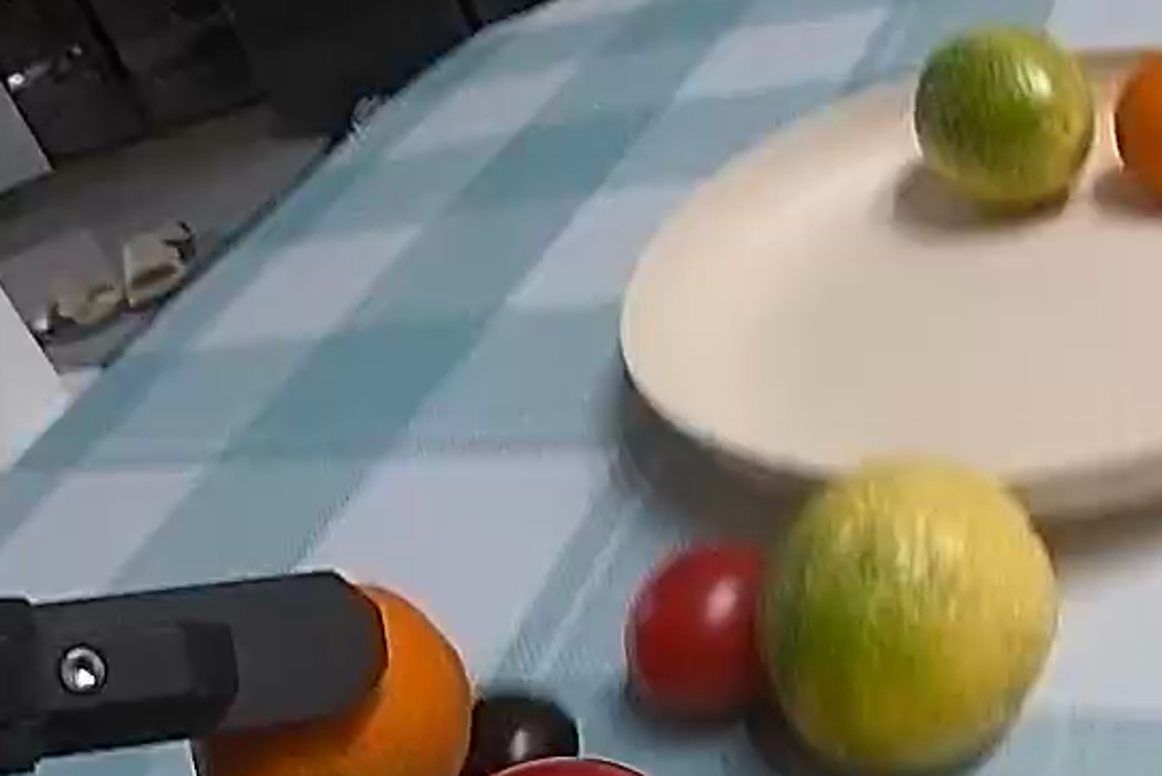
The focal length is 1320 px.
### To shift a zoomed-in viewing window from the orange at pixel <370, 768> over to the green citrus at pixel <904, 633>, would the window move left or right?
right

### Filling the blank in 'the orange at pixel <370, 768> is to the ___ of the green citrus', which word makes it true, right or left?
left

